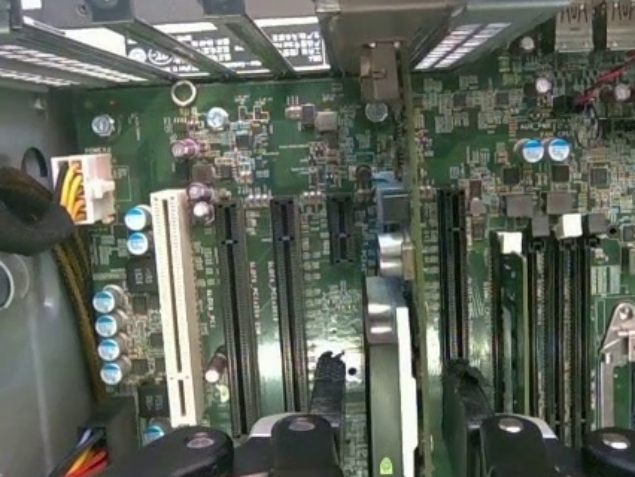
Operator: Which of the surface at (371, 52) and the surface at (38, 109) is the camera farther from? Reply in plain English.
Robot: The more distant is the surface at (38, 109).
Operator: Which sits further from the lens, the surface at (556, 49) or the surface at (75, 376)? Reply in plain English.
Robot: Farther: the surface at (75, 376)
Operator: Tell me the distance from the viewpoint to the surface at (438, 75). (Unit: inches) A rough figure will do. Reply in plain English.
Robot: About 8 inches from the camera.
